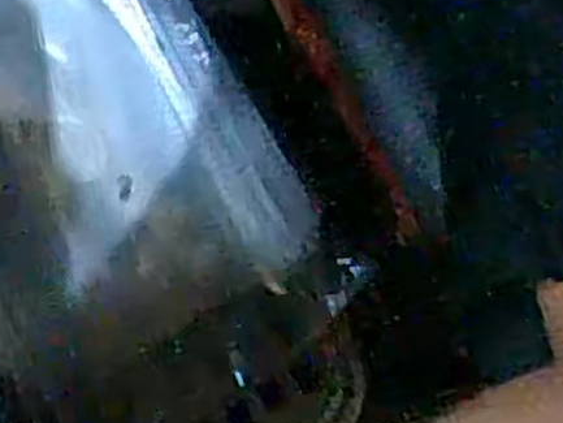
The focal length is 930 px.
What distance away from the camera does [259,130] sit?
0.482 metres

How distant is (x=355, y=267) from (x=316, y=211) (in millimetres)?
33

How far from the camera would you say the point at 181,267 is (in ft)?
1.542

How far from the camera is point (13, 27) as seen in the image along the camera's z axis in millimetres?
463

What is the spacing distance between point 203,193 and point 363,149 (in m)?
0.084

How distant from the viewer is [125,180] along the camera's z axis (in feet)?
1.523

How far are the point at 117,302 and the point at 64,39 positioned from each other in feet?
0.455

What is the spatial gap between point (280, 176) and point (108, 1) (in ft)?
0.417

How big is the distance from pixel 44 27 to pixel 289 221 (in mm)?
160

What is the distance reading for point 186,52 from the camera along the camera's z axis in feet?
1.583

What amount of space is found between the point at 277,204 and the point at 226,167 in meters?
0.031

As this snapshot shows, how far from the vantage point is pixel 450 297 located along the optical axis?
0.473m

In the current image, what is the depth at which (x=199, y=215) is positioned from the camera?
47.2 cm

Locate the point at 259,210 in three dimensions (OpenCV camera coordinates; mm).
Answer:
(-12, -1, 476)

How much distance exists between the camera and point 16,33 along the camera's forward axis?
463 millimetres

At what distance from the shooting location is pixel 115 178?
0.464 m

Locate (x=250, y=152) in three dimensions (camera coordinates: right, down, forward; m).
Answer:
(-0.016, -0.030, 0.478)

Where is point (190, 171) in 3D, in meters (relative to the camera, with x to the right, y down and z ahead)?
(-0.046, -0.020, 0.472)
